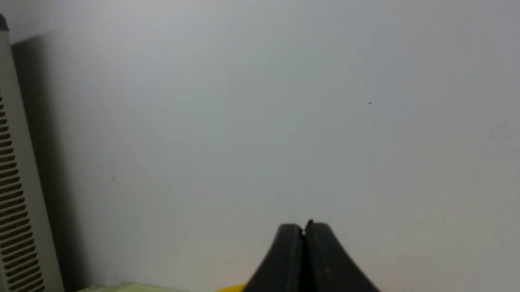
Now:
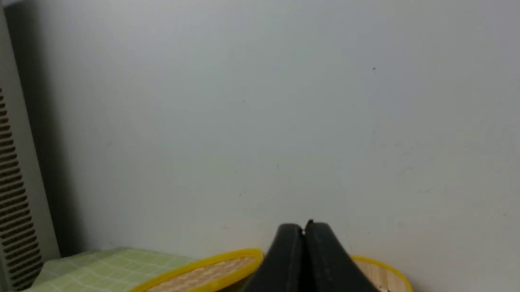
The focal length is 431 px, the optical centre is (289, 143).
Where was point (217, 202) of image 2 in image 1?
[221, 235]
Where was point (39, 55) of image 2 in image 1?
[45, 93]
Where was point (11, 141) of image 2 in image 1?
[17, 179]
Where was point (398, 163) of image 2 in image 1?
[399, 196]
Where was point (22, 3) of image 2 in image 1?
[29, 41]
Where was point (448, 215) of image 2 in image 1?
[451, 246]
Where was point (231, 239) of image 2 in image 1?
[235, 273]
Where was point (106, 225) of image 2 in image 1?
[110, 259]
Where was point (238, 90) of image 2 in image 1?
[240, 125]
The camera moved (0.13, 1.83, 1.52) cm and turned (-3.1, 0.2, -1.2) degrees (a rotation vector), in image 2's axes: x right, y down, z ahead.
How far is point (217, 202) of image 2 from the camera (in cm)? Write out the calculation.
Match in image 1: (221, 235)
Lens distortion: small
With the camera's turn undone = (221, 235) rotated by (3.1, -0.2, 1.2) degrees = (218, 209)
Parallax in y = 209 - 202 = 7 px, too small to triangulate
Depth by eye ~ 89.4 cm
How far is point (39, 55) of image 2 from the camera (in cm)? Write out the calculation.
Match in image 1: (45, 93)
Lens distortion: small
With the camera's turn undone = (45, 93) rotated by (3.1, -0.2, 1.2) degrees = (42, 64)
Parallax in y = 64 - 55 = 9 px, too small to triangulate
Depth by eye ~ 104.4 cm
